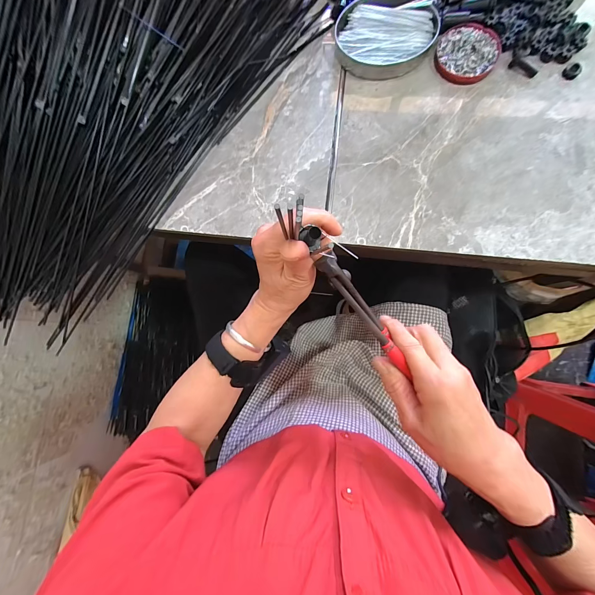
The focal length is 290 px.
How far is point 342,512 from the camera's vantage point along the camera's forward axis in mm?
222

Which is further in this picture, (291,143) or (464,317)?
(464,317)

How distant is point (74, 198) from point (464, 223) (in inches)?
19.95

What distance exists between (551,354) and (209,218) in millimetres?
689

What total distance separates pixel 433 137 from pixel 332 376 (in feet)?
1.359

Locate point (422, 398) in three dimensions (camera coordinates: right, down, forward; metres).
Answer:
(0.101, 0.082, 0.232)

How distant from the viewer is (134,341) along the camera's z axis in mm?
990

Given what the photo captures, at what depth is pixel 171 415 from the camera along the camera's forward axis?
30.8 centimetres

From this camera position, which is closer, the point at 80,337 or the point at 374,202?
the point at 374,202

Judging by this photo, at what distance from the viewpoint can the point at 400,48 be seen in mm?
390

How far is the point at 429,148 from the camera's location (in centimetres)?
38.6

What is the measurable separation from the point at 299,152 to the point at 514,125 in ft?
0.942

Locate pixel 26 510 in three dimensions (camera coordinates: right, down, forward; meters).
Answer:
(-0.688, 0.541, 0.725)

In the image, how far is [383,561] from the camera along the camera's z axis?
19.3 centimetres

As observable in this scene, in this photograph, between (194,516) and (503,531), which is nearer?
(194,516)

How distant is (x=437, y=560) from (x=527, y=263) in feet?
1.158

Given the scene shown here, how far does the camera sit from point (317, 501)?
0.784 feet

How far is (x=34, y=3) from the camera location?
32.7 centimetres

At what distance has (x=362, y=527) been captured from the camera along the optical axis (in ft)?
0.702

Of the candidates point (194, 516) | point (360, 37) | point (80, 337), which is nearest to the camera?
point (194, 516)

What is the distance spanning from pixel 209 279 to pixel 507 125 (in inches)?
20.27

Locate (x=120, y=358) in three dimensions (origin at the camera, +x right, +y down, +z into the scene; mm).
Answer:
(-615, 211, 991)

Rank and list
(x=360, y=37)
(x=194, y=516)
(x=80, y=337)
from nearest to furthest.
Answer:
(x=194, y=516), (x=360, y=37), (x=80, y=337)
